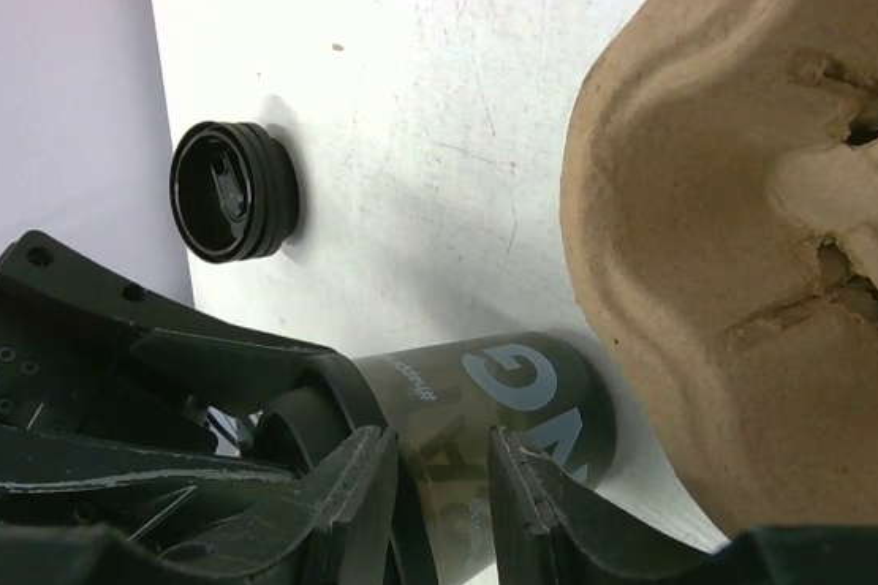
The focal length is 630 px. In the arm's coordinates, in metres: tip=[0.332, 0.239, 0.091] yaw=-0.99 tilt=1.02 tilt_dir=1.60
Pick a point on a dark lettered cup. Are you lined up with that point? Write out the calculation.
Dark lettered cup: pixel (549, 410)
Where the gripper would land, going straight down: (657, 333)
Offset right in the picture ≈ -0.013 m
Offset up in the picture ≈ -0.024 m
Picture right, in the arm's axes = (cos(yaw), sin(yaw)) = (cos(-0.99), sin(-0.99)) = (0.549, -0.836)
Picture up, in the arm's axes = (-sin(yaw), cos(yaw)) = (0.836, 0.549)
Move = offset right × picture right + offset up × picture up = -0.013 × (0.549, -0.836) + (-0.024) × (0.836, 0.549) = (-0.027, -0.002) m
New position = tip + move = (0.332, 0.239) + (-0.027, -0.002) = (0.305, 0.237) m
Length of the move = √((-0.027)² + (-0.002)²) = 0.027 m
Lined up (within 0.02 m)? 0.027 ≥ 0.02, so no
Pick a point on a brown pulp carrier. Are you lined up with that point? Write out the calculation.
Brown pulp carrier: pixel (731, 244)
Where the gripper would land, going straight down: (657, 333)
Offset right in the picture ≈ 0.042 m
Offset up in the picture ≈ 0.044 m
Picture right, in the arm's axes = (cos(yaw), sin(yaw)) = (cos(-0.99), sin(-0.99)) = (0.549, -0.836)
Picture up, in the arm's axes = (-sin(yaw), cos(yaw)) = (0.836, 0.549)
Move = offset right × picture right + offset up × picture up = 0.042 × (0.549, -0.836) + 0.044 × (0.836, 0.549) = (0.060, -0.011) m
New position = tip + move = (0.332, 0.239) + (0.060, -0.011) = (0.392, 0.228) m
Length of the move = √(0.060² + (-0.011)²) = 0.061 m
Lined up (within 0.02 m)? 0.061 ≥ 0.02, so no
